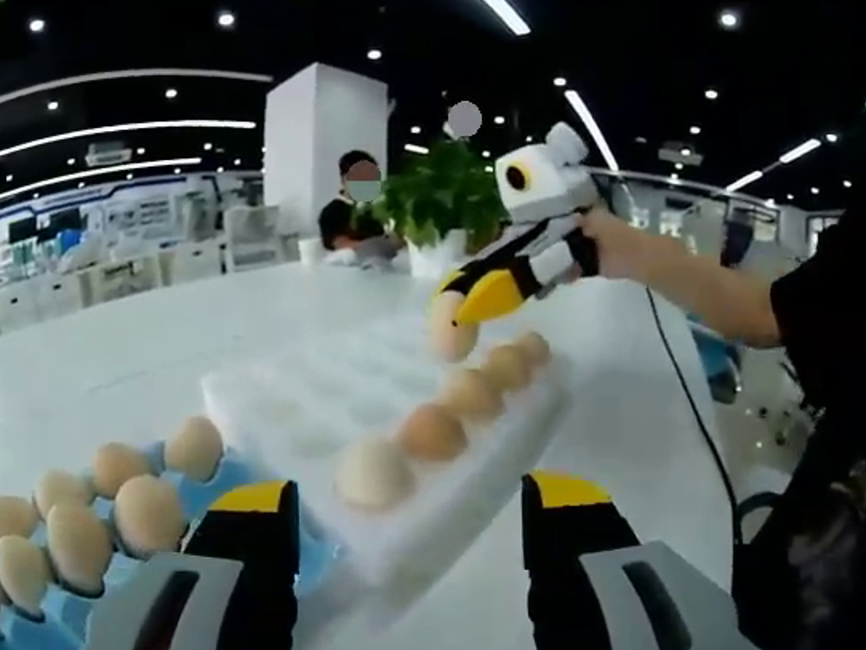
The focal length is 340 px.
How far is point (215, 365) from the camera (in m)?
0.369
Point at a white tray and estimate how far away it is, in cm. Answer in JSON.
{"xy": [292, 409], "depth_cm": 23.6}
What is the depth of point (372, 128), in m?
3.373
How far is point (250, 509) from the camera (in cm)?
8.0
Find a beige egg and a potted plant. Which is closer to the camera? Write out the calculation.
Beige egg: pixel (452, 341), depth ≈ 23.5 cm
Potted plant: pixel (442, 205), depth ≈ 67.8 cm
Compare the depths: 23.5 < 67.8
Closer: beige egg
